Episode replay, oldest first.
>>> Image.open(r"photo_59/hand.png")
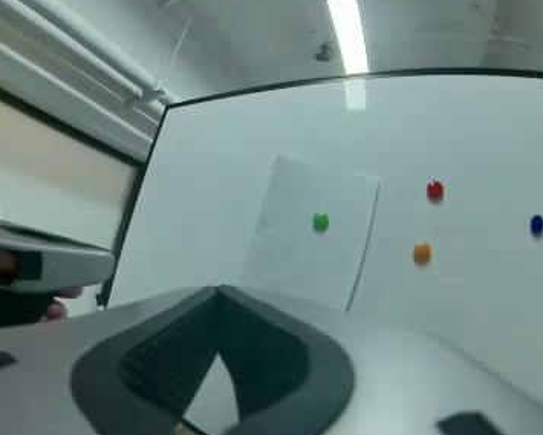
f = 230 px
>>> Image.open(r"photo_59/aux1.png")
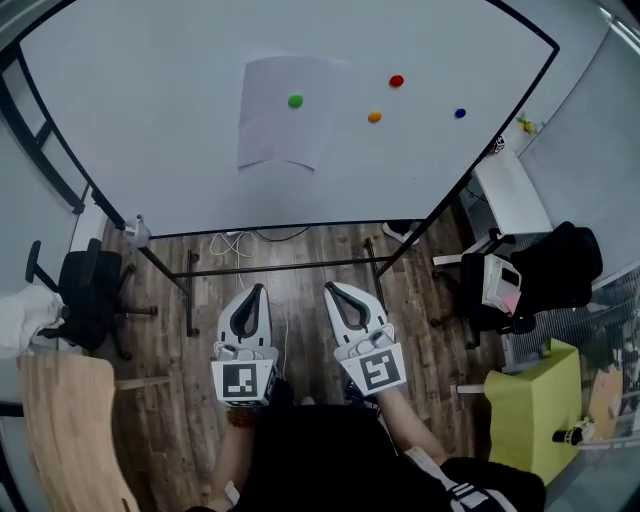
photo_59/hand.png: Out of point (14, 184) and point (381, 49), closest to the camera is point (14, 184).
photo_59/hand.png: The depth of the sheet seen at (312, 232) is 19 inches.
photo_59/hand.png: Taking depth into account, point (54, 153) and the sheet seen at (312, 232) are 78 inches apart.
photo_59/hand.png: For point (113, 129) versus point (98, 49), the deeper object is point (113, 129).
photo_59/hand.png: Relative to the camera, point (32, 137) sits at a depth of 42 inches.
